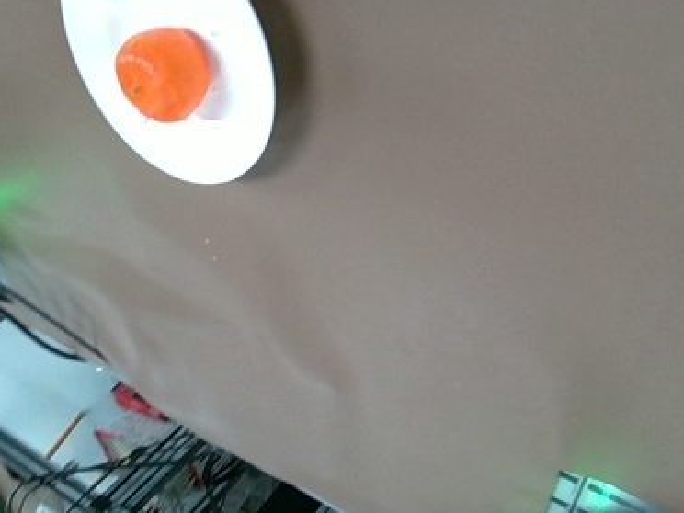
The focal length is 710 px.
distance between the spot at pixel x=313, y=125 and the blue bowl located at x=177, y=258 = Blue bowl not found.
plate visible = Yes.
